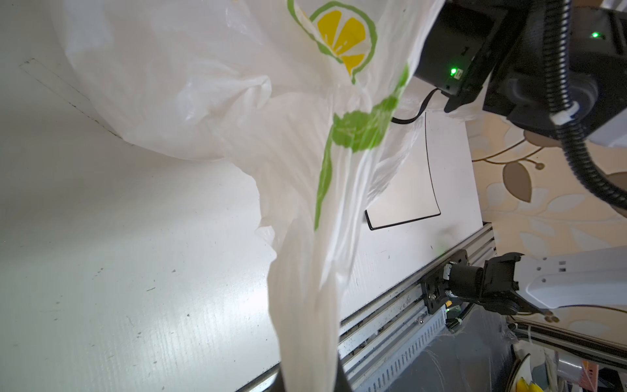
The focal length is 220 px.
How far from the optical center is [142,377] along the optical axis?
0.632 feet

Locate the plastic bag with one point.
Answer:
(305,170)

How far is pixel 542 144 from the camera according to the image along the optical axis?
554 mm

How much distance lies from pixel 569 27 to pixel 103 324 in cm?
34.7

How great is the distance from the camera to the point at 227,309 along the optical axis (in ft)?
0.774

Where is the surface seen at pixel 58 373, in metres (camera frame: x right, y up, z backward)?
(-0.195, -0.127, -0.166)

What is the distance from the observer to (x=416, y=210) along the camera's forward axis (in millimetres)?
447

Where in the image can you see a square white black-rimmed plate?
(403, 189)

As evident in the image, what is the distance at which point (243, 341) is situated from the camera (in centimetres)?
24.2

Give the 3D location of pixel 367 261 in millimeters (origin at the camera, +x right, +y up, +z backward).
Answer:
(90, -101, -360)

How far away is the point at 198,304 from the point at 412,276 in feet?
1.220

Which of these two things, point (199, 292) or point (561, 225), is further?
point (561, 225)

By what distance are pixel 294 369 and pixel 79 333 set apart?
0.221 meters

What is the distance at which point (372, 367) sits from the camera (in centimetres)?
34.0

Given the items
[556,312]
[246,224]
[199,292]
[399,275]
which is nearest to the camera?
[199,292]

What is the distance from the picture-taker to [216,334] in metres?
0.228

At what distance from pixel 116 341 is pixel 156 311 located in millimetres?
32

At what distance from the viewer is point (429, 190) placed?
48.4 centimetres
